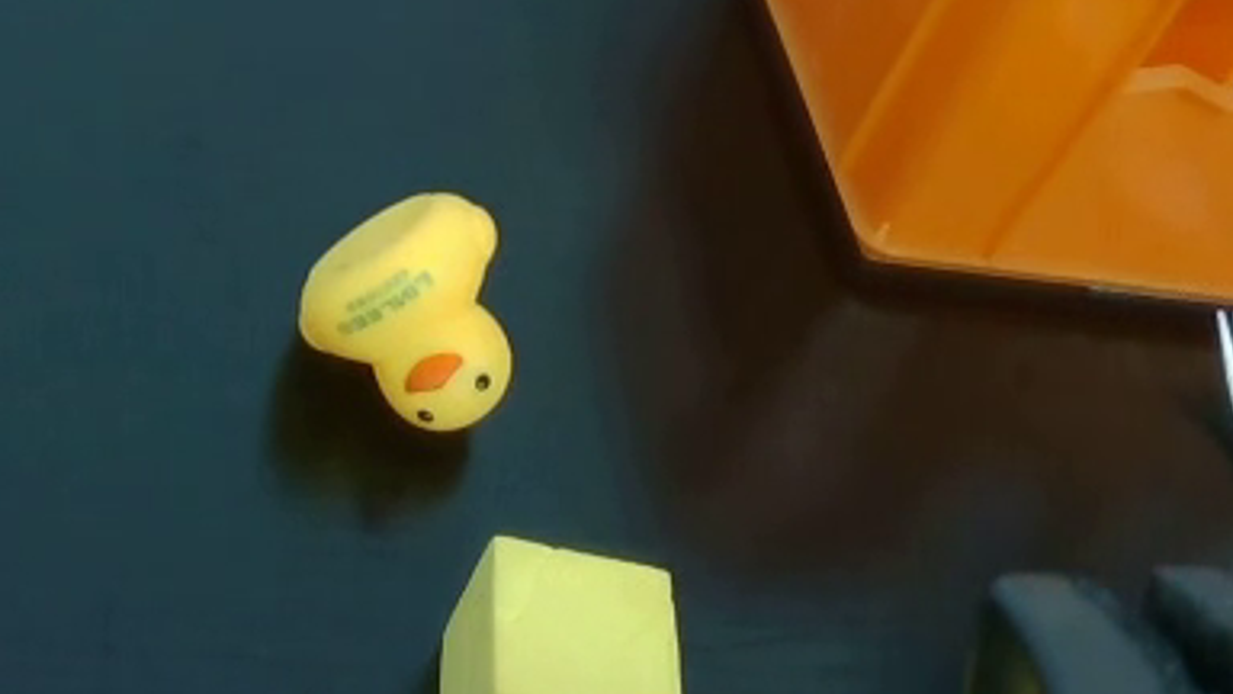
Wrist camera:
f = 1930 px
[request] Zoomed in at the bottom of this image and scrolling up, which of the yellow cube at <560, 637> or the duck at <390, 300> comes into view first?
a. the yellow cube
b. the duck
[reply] a. the yellow cube
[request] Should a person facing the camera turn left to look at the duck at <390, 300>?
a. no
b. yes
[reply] a. no
